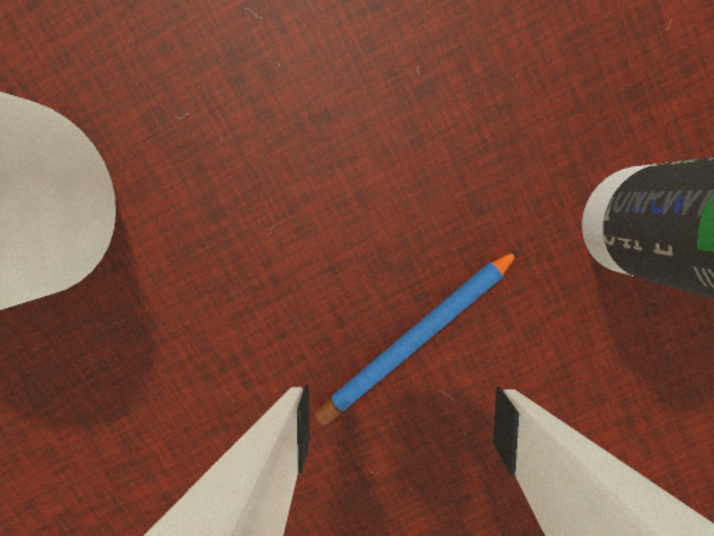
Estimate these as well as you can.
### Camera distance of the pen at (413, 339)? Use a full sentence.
The depth of the pen at (413, 339) is 171 mm.

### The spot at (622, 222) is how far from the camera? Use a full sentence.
The z-distance from the camera to the spot at (622, 222) is 145 mm.

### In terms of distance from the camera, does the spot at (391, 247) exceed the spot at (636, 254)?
yes

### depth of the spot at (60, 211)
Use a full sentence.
The camera depth at the spot at (60, 211) is 139 mm.

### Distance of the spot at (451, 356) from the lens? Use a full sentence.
The z-distance from the camera to the spot at (451, 356) is 180 mm.

